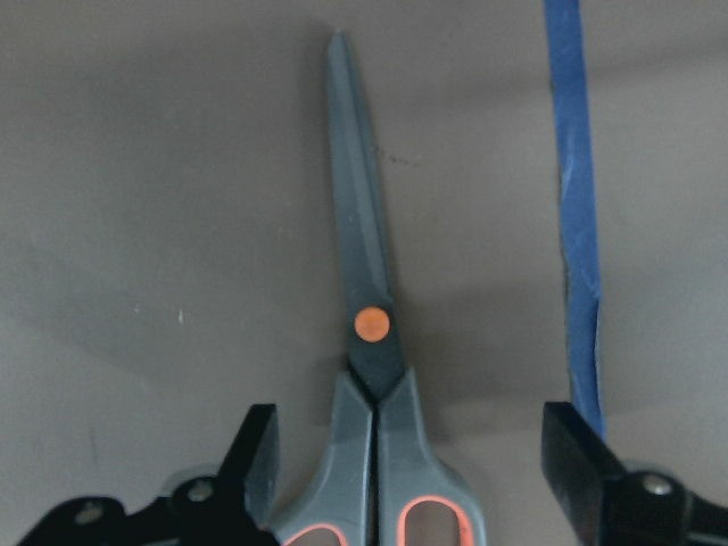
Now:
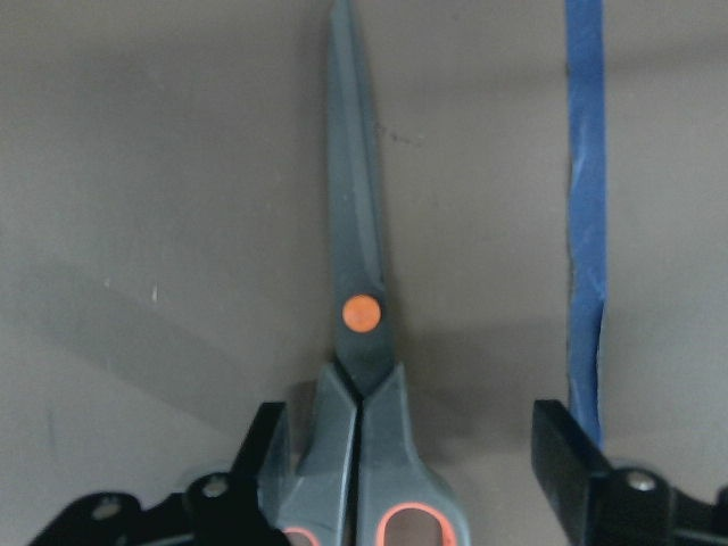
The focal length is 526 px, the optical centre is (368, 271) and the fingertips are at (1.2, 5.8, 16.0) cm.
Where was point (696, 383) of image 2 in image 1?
[690, 371]
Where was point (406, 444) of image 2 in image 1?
[420, 442]
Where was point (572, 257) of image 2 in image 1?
[566, 260]
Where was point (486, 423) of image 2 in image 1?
[494, 416]
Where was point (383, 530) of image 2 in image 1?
[403, 522]
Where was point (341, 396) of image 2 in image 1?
[357, 401]
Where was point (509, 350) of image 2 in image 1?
[511, 349]
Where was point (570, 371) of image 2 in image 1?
[570, 366]
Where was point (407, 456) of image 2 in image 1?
[421, 453]
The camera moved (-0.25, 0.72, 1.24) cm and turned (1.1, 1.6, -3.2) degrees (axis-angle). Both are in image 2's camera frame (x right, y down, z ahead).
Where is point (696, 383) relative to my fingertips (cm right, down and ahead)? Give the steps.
Match in image 1: (690, 371)
Lens distortion: small
Corrected for the turn = (690, 371) rotated by (-1.1, -1.6, 3.2) degrees = (665, 397)
Shift in x = 665 - 696 = -31 px
Pixels from centre = 665 - 368 = 297 px
Depth = (focal length * move right - pixels from centre * move ahead) / shift = (526 * (-0.25) - 297 * 1.24) / (-31) = (-131.5 - 368.28) / (-31) = -499.78 / (-31) = 16.1 cm
Right of the camera = (x - centre x) * depth / focal length = (696 - 368) * 16.1 / 526 = 10.0 cm
Down from the camera = (y - centre y) * depth / focal length = (383 - 271) * 16.1 / 526 = 3.4 cm
Offset = (right, down, depth) - fingertips = (10.0, 3.4, 16.1) - (1.2, 5.8, 16.0) = (8.8, -2.4, 0.1) cm
Between the fingers? no
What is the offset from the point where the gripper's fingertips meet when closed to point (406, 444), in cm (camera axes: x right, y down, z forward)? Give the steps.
Match in image 1: (420, 442)
Lens distortion: small, but there's too little parallax to triangulate reliably
Estimated depth ~ 15.0 cm
Right of the camera = (x - centre x) * depth / focal length = (406 - 368) * 15.0 / 526 = 1.1 cm
Down from the camera = (y - centre y) * depth / focal length = (444 - 271) * 15.0 / 526 = 4.9 cm
Offset = (right, down, depth) - fingertips = (1.1, 4.9, 15.0) - (1.2, 5.8, 16.0) = (-0.1, -0.9, -1.0) cm
Between the fingers? maybe
